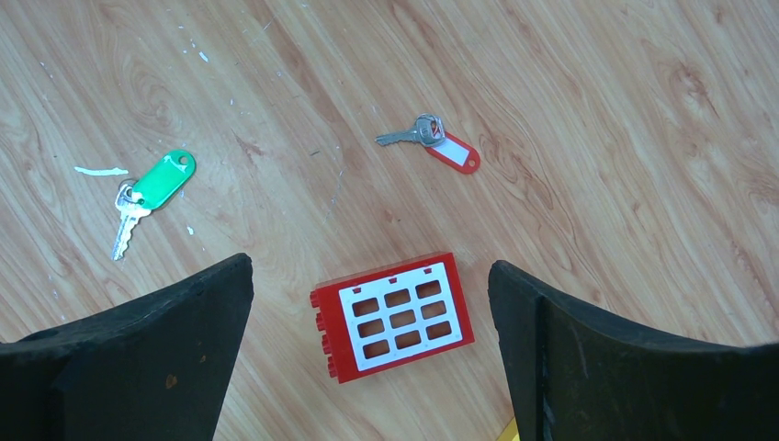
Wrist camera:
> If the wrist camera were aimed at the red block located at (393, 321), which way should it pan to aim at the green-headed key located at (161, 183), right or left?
Left.
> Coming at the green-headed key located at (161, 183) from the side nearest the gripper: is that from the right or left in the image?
Right.
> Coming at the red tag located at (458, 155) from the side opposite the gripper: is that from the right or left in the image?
Right.
